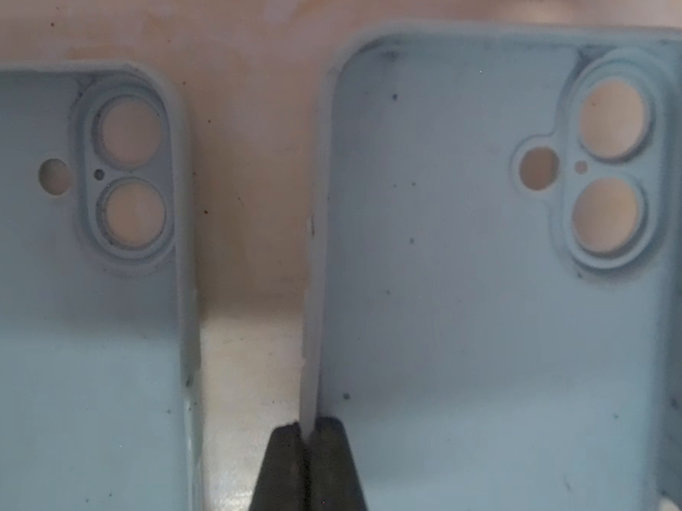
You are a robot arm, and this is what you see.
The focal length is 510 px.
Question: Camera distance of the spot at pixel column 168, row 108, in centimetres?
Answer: 11.0

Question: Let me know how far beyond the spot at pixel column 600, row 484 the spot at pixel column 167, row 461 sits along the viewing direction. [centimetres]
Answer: 2.1

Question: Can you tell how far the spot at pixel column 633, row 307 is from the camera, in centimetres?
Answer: 10.3

